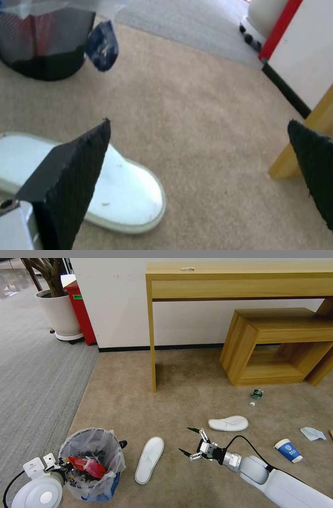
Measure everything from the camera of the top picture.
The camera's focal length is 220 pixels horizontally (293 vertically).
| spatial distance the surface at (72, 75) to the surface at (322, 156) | 53 centimeters |
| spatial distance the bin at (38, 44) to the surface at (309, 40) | 128 centimeters |
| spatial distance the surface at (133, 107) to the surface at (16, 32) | 25 centimeters |
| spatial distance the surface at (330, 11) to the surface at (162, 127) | 111 centimeters |
